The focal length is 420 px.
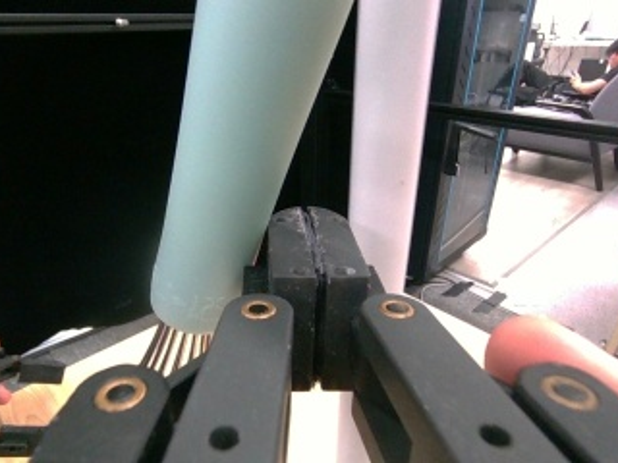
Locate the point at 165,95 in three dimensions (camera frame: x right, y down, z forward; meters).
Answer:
(-0.401, -0.379, 1.139)

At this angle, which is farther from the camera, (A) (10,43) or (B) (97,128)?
(B) (97,128)

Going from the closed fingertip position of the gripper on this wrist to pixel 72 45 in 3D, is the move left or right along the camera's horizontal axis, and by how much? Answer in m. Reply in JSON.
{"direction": "left", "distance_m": 0.556}

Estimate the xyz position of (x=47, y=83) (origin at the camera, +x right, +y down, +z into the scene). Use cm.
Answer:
(-61.5, -34.8, 93.9)

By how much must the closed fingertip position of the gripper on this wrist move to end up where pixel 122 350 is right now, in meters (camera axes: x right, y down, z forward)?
(-0.230, 0.140, 0.387)

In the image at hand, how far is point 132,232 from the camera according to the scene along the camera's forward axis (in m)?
1.207

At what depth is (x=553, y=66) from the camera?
13.315 ft

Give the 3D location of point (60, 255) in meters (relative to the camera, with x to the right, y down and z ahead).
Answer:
(-0.679, 0.066, 1.099)

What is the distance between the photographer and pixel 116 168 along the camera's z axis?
1117mm

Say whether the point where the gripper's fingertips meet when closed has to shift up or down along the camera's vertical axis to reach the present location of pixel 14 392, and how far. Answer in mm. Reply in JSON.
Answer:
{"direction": "down", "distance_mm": 153}

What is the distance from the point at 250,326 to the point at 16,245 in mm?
1208

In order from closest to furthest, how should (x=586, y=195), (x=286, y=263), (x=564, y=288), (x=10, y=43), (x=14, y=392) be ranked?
(x=286, y=263) → (x=14, y=392) → (x=10, y=43) → (x=564, y=288) → (x=586, y=195)

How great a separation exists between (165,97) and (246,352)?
47.74 inches

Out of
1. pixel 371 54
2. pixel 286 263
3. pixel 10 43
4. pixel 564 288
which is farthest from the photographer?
pixel 564 288

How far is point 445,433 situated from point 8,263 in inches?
49.32

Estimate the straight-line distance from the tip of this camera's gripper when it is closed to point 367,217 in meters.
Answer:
0.019

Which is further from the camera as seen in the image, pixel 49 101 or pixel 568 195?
pixel 568 195

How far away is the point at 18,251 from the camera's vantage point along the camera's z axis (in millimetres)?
1028

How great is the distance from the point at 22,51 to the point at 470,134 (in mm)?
1402

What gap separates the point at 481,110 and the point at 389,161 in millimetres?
1106

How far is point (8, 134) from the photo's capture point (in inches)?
36.49

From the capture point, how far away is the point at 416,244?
164.8 centimetres

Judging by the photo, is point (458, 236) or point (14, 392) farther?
point (458, 236)

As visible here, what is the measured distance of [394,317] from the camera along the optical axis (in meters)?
0.072

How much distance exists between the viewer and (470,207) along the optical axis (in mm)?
1912

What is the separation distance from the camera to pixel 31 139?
3.152ft

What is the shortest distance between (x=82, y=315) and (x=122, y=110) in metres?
0.612
